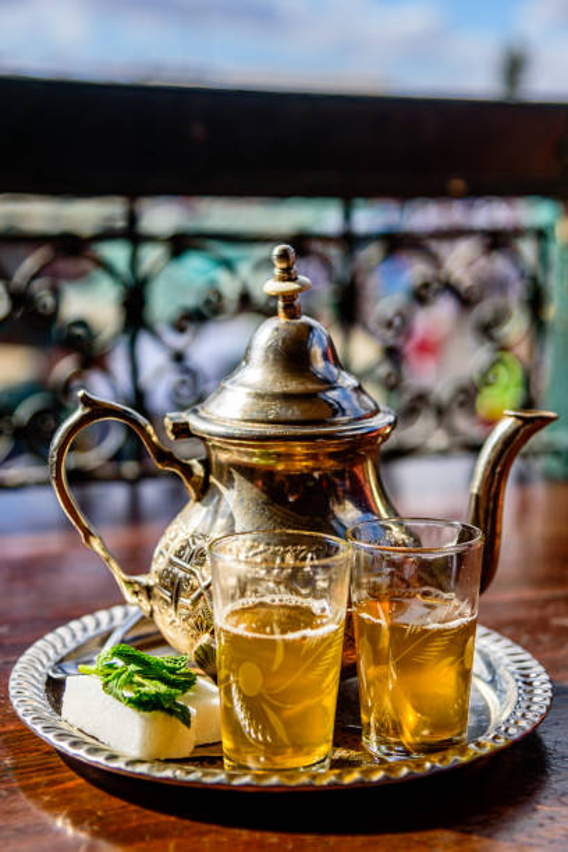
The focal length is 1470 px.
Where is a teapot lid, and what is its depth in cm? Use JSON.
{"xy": [286, 379], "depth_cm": 60.8}
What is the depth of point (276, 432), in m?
0.590
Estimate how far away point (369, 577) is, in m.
0.566
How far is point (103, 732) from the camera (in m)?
0.566
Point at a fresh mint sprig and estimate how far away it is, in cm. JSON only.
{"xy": [145, 680], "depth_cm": 56.1}
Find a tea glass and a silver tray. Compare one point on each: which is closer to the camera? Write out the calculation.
Tea glass: at (279, 645), depth ≈ 54.2 cm
Silver tray: at (490, 714), depth ≈ 61.2 cm
Comparison: 54.2 < 61.2
Closer: tea glass
